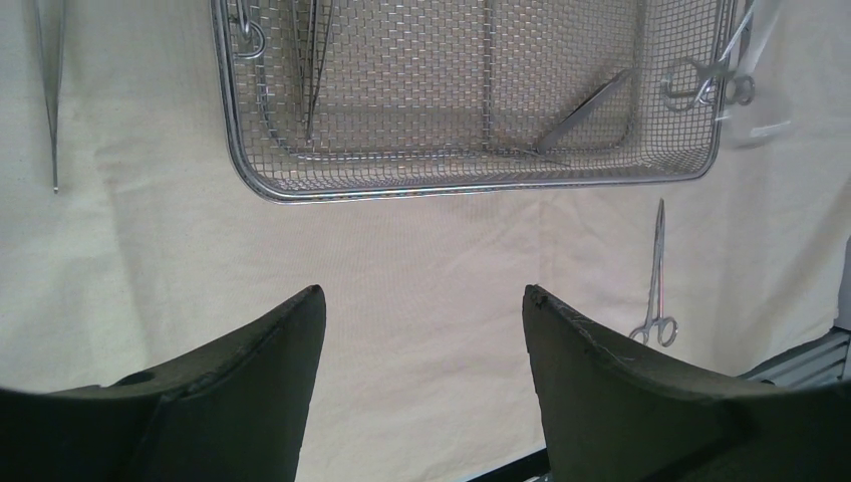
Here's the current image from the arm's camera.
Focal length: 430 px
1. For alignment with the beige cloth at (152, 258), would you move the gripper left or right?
My answer: left.
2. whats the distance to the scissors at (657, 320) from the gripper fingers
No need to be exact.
Around 39 centimetres to the scissors at (657, 320).
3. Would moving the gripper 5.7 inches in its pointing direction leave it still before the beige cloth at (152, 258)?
no
